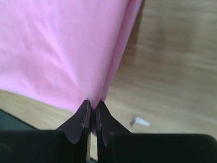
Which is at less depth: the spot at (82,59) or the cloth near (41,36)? spot at (82,59)
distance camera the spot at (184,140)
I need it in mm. 35
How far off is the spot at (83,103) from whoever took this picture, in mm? 130
